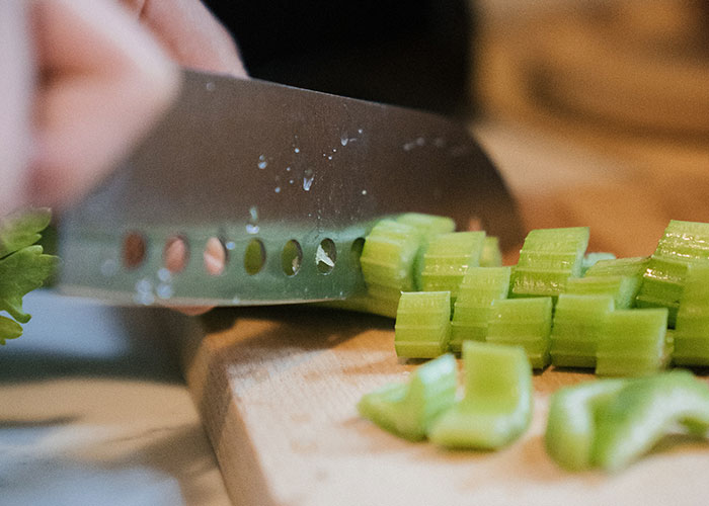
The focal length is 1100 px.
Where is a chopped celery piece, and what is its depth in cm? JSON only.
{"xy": [488, 400], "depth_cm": 30.0}
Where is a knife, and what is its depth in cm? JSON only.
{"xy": [269, 195], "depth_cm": 35.7}
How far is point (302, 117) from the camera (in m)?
0.367
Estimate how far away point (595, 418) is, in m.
0.286
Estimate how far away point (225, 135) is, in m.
0.342
